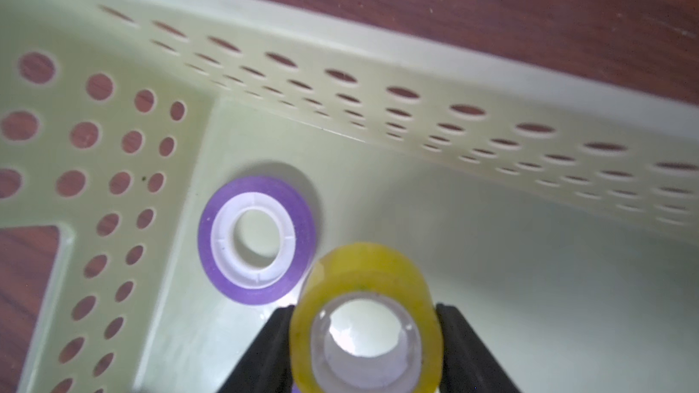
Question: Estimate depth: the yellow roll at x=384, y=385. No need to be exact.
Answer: 85 millimeters.

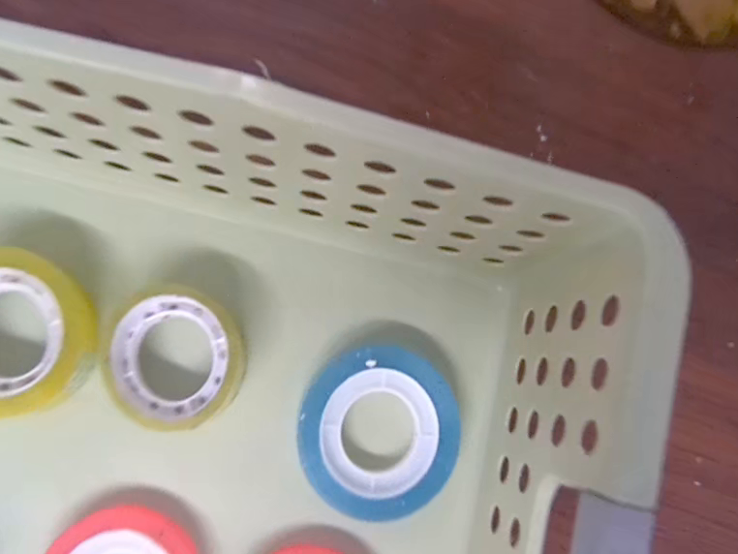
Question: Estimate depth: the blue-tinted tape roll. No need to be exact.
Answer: 225 millimeters.

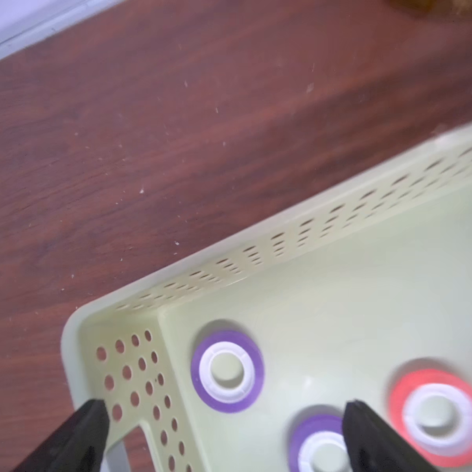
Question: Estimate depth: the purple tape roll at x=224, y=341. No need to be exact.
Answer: 191 millimeters.

